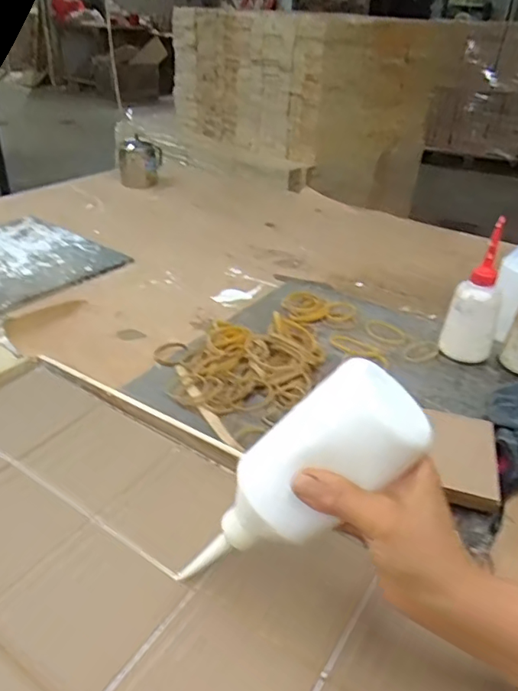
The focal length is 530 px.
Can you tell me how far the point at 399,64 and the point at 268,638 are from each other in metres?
1.970

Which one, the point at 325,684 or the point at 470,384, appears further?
the point at 470,384

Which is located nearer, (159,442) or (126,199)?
(159,442)

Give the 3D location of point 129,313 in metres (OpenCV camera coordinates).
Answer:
(-0.186, -0.047, 0.757)

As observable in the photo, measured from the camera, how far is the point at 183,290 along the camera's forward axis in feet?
2.726

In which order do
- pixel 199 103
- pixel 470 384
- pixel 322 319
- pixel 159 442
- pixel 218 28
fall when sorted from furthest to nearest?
pixel 199 103, pixel 218 28, pixel 322 319, pixel 470 384, pixel 159 442

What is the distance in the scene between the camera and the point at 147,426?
53.7cm

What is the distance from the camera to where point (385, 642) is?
367 millimetres

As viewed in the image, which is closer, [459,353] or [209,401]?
[209,401]

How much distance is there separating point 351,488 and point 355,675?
0.138 m

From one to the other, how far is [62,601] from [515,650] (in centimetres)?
31.1

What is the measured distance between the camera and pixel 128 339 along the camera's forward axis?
697 mm

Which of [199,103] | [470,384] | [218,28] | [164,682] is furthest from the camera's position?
[199,103]

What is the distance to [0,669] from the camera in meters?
0.338

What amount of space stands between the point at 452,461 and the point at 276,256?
1.700ft

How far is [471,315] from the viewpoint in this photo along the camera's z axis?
643 mm

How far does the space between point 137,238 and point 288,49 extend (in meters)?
1.021

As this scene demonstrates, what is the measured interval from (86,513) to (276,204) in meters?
0.892

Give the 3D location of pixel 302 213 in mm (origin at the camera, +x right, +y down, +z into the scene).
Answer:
(95, -284, 1135)

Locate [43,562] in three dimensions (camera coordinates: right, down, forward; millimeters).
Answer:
(-168, 170, 411)

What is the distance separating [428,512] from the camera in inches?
12.28

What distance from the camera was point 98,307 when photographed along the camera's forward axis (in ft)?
2.502

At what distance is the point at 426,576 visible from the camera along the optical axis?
29.3 centimetres
